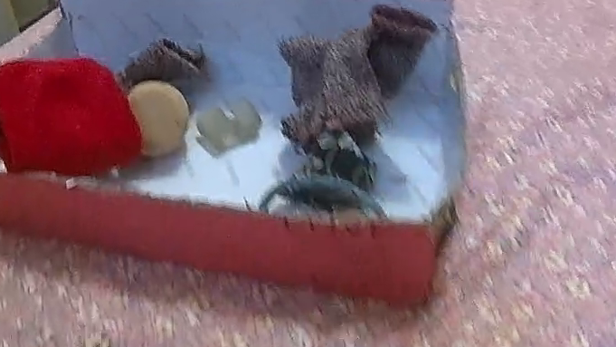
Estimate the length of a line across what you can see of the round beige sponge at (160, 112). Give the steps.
Physical size ≈ 4.4 cm
Opposite edges: (152, 81), (171, 155)
Apparent size = √((171 − 152)² + (155 − 81)²) = 76 px
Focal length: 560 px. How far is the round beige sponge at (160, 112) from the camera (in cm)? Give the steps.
Depth = focal length × physical size / apparent size = 560 × 4.4 / 76 = 32.4 cm
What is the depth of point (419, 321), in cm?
22.7
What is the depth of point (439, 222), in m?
0.20
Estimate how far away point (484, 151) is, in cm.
29.7
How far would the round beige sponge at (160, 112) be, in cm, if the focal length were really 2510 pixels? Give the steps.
Depth = focal length × physical size / apparent size = 2510 × 4.4 / 76 = 145.3 cm
